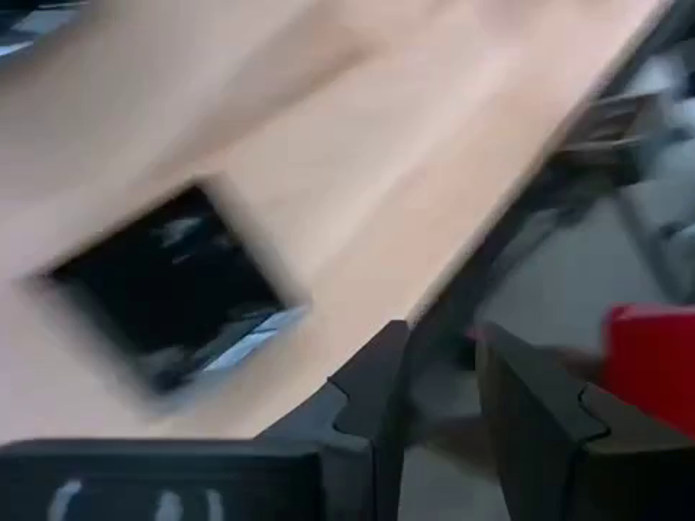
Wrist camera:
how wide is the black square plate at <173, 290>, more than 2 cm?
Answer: Yes
